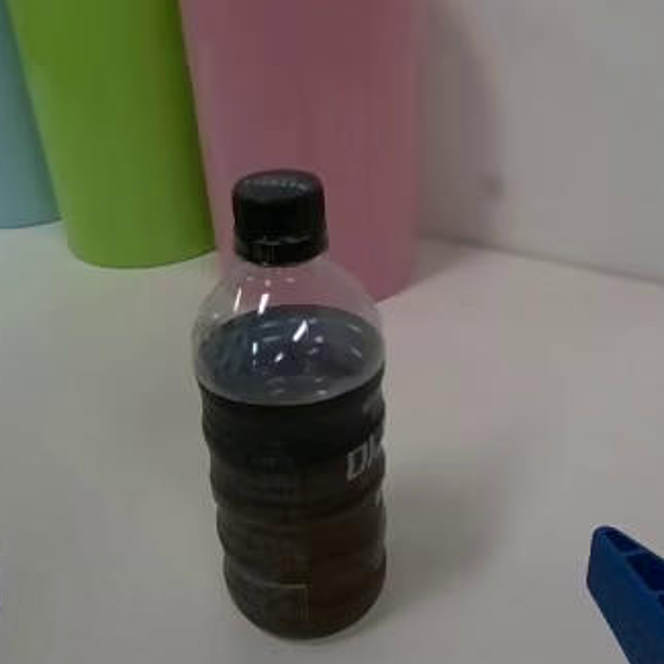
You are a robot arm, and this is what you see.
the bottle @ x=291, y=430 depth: 0.27 metres
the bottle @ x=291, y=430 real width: 0.07 metres
